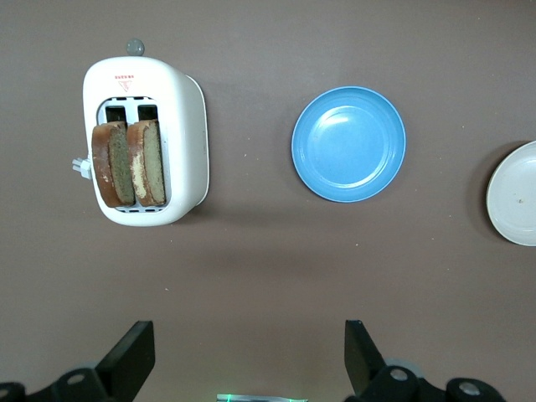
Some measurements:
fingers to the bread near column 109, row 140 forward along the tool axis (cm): 21.8
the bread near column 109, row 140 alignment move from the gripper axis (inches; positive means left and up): 6.9, 4.6
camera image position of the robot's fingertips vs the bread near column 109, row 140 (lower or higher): lower
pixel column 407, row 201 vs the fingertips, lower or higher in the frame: higher
